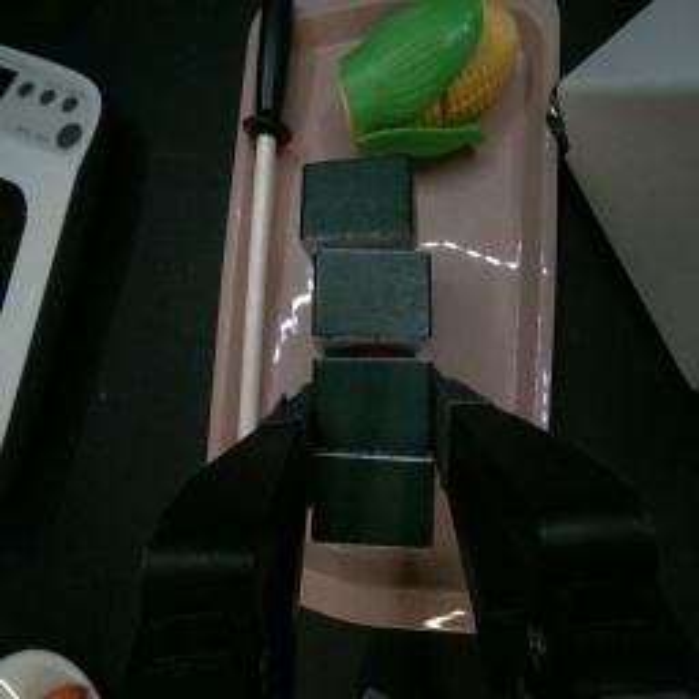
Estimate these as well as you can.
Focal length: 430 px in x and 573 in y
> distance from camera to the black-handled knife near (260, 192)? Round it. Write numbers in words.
Twenty-one centimetres.
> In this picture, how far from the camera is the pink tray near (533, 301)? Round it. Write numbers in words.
Eighteen centimetres.
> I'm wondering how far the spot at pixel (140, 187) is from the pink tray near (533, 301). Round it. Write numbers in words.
Twenty-one centimetres.
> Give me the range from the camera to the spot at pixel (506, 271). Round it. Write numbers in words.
Nineteen centimetres.
